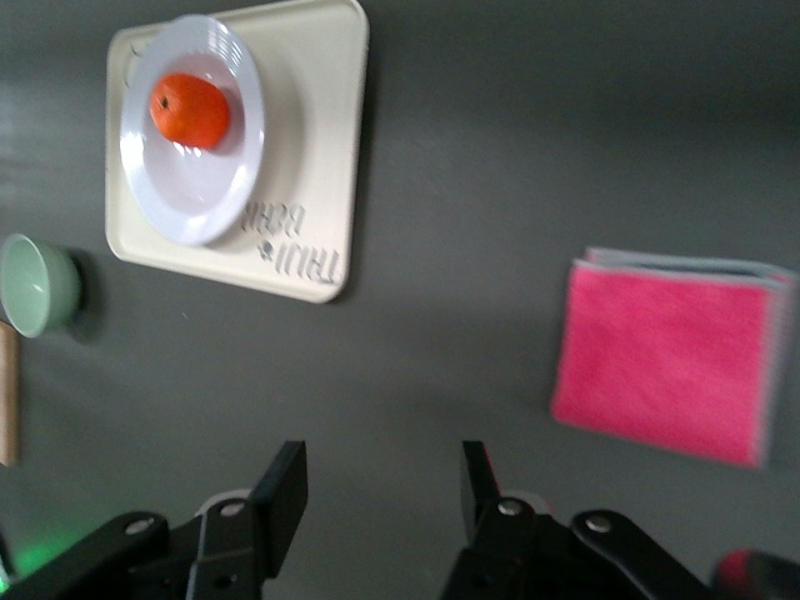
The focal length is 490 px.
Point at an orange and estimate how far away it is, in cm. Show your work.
Location: (190, 111)
Endpoints: (179, 143), (200, 78)
Size in the image = √((200 − 179)² + (143 − 78)²) = 68 px
True size ≈ 6.6 cm
Distance from the camera = focal length × true size ÷ size in the image = 490 × 6.6 ÷ 68 = 47.6 cm
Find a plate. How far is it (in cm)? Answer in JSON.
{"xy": [190, 190], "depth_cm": 53.8}
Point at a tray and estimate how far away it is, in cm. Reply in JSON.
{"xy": [288, 246], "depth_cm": 47.0}
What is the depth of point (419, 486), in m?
0.419
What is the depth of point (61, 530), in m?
0.765
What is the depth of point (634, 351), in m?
0.309
